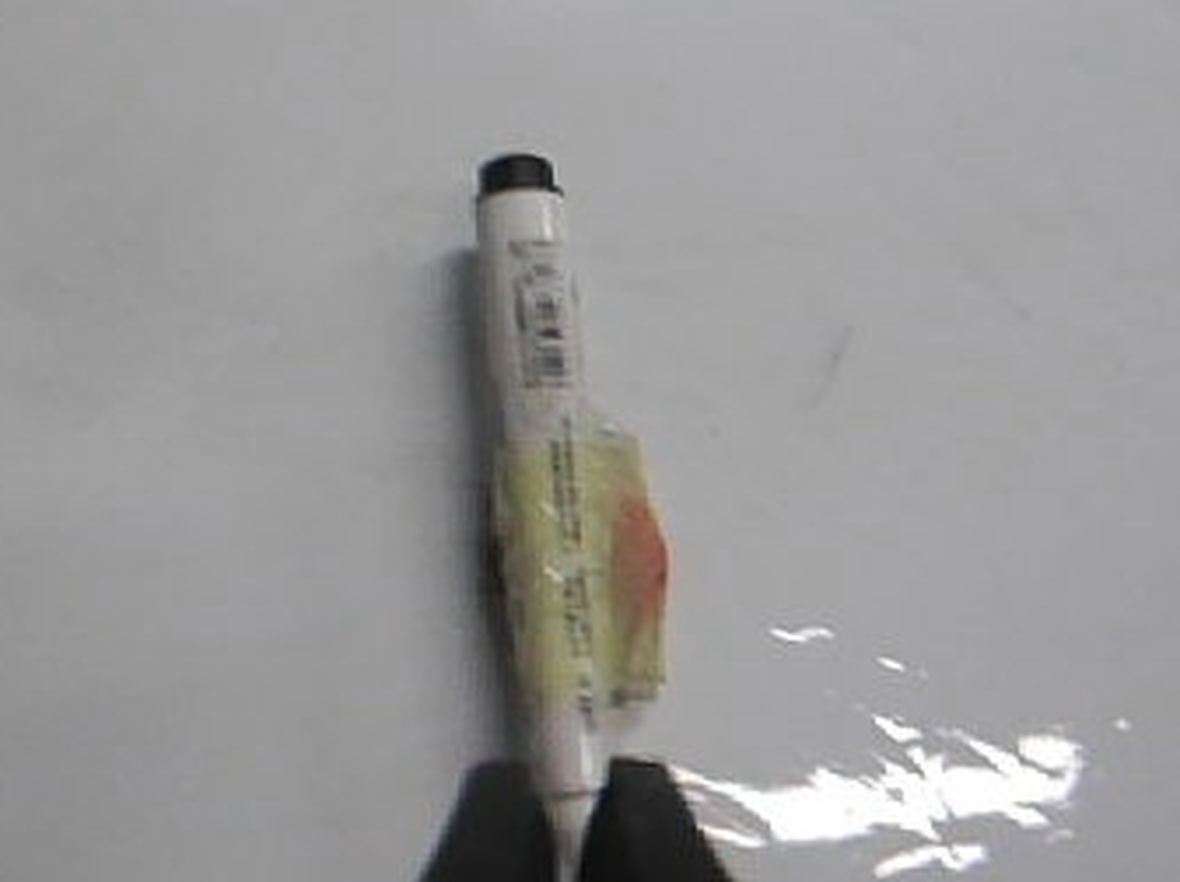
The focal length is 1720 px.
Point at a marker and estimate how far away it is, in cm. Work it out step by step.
Position in the image: (582, 551)
Edge pixels: (493, 504), (642, 484)
Span in pixels = sqrt((642 - 493)^2 + (504 - 484)^2) = 150 px
True span: about 2.7 cm
Distance = focal length * true span / span in pixels = 1720 * 2.7 / 150 = 31.0 cm
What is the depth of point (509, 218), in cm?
28.9
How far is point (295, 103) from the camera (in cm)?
31.7
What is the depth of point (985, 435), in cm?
31.8
